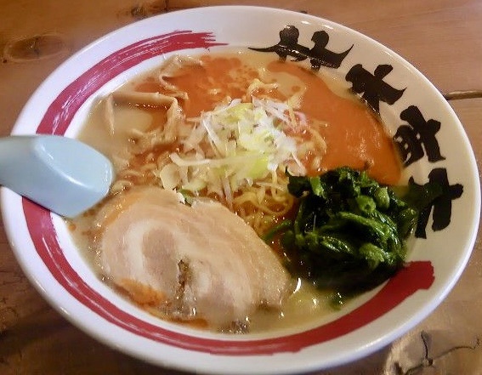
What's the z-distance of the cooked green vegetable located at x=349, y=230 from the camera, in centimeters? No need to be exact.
approx. 33 cm

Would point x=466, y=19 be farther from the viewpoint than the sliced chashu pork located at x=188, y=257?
yes

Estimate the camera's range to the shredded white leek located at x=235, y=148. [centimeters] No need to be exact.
approx. 37 cm

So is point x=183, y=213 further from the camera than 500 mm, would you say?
no

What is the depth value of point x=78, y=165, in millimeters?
approx. 345 mm

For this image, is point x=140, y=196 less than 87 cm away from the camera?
yes

